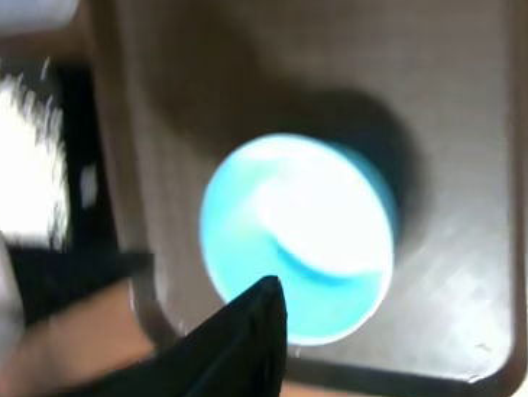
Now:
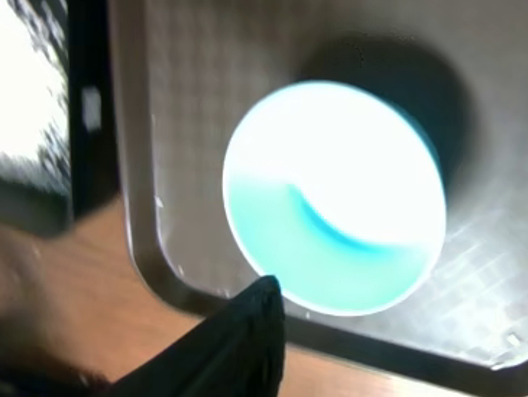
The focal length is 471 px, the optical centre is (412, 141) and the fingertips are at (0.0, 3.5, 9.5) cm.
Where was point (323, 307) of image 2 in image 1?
[305, 338]
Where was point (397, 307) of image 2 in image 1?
[370, 331]
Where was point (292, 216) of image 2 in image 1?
[267, 258]
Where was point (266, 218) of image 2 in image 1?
[243, 260]
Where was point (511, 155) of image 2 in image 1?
[450, 177]
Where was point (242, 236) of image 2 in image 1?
[220, 279]
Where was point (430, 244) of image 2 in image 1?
[382, 267]
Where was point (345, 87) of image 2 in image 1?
[293, 138]
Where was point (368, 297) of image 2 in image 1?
[339, 323]
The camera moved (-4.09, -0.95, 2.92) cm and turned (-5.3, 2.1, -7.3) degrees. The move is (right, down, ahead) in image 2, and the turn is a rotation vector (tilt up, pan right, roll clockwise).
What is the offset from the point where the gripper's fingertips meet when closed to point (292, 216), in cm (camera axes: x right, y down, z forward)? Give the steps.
Match in image 1: (267, 258)
Lens distortion: small
Corrected for the turn = (267, 258) rotated by (5.3, -2.1, 7.3) degrees = (240, 194)
Disparity in x = 240 - 292 = -52 px
Pixels from centre = 240 - 412 = -172 px
Depth = (focal length * move right - pixels from centre * move ahead) / disparity = (471 * (-4.09) - (-172) * 2.92) / (-52) = (-1926.39 - (-502.24)) / (-52) = -1424.15 / (-52) = 27.4 cm
Right of the camera = (x - centre x) * depth / focal length = (292 - 412) * 27.4 / 471 = -7.0 cm
Down from the camera = (y - centre y) * depth / focal length = (216 - 141) * 27.4 / 471 = 4.4 cm
From the fingertips = (right, down, depth) - fingertips = (-7.0, 4.4, 27.4) - (0.0, 3.5, 9.5) = (-7.0, 0.9, 17.9) cm
Between the fingers? no
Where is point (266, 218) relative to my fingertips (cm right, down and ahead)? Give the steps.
Match in image 1: (243, 260)
Lens distortion: small
Corrected for the turn = (243, 260) rotated by (5.3, -2.1, 7.3) degrees = (215, 193)
Disparity in x = 215 - 266 = -51 px
Pixels from centre = 215 - 412 = -197 px
Depth = (focal length * move right - pixels from centre * move ahead) / disparity = (471 * (-4.09) - (-197) * 2.92) / (-51) = (-1926.39 - (-575.24)) / (-51) = -1351.15 / (-51) = 26.5 cm
Right of the camera = (x - centre x) * depth / focal length = (266 - 412) * 26.5 / 471 = -8.2 cm
Down from the camera = (y - centre y) * depth / focal length = (218 - 141) * 26.5 / 471 = 4.3 cm
From the fingertips = (right, down, depth) - fingertips = (-8.2, 4.3, 26.5) - (0.0, 3.5, 9.5) = (-8.2, 0.8, 17.0) cm
Between the fingers? no
